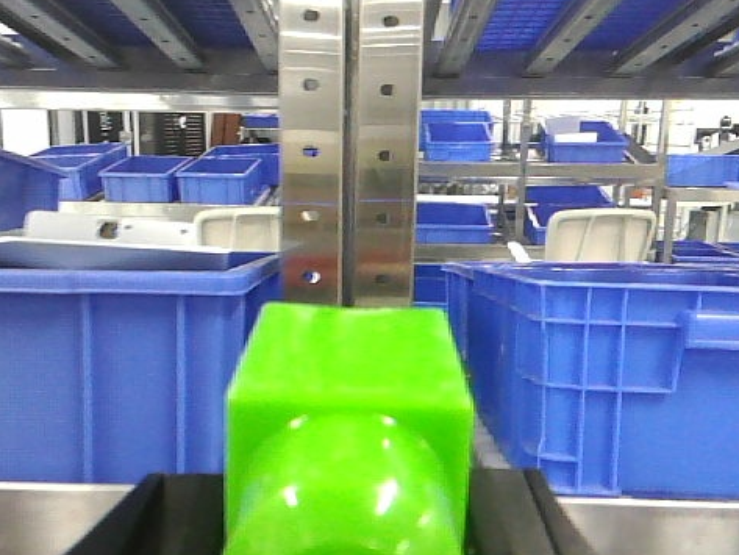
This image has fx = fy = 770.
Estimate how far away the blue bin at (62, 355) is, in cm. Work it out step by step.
Physical size ≈ 14.6 cm
Endpoints: (60, 271), (66, 482)
Apparent size = √((66 - 60)² + (482 - 271)²) = 211 px
Depth = focal length × physical size / apparent size = 770 × 14.6 / 211 = 53.3 cm
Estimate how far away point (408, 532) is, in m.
0.082
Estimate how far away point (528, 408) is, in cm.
57.1
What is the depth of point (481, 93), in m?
1.039
